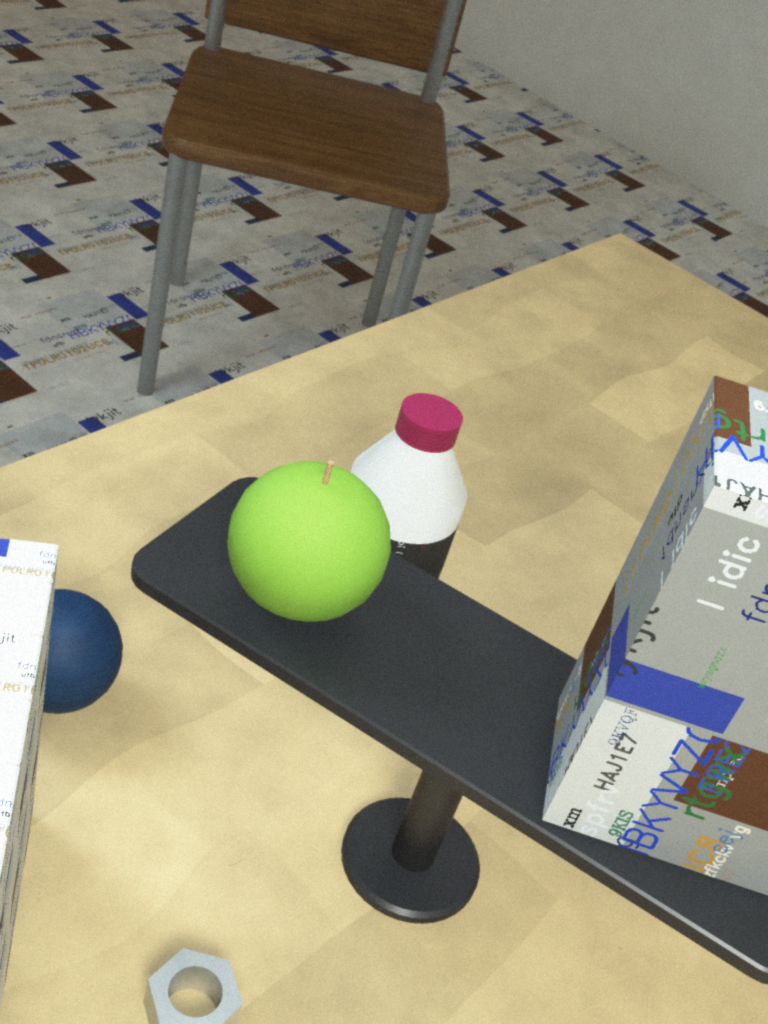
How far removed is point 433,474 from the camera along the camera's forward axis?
1.923 ft

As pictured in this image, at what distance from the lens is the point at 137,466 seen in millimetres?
726

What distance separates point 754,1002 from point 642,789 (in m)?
0.187

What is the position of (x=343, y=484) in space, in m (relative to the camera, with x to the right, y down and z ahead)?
(-0.015, -0.010, 0.469)

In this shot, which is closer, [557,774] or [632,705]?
[632,705]

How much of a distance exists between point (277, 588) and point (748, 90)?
3.180 metres

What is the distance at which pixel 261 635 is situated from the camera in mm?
480

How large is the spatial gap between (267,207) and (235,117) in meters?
0.822

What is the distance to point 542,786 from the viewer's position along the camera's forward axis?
45.5 centimetres

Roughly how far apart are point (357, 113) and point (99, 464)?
146.7 cm

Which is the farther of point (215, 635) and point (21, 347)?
point (21, 347)

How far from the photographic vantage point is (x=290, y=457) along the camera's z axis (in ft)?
2.520

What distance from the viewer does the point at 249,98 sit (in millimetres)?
1980

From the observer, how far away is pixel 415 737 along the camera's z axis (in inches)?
18.05

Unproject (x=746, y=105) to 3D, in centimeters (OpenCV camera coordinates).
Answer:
(95.8, -107.4, 327.3)

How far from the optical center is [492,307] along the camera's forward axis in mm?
981

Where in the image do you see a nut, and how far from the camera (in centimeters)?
(194, 977), 48.2 centimeters

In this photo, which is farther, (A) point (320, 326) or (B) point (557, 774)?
(A) point (320, 326)
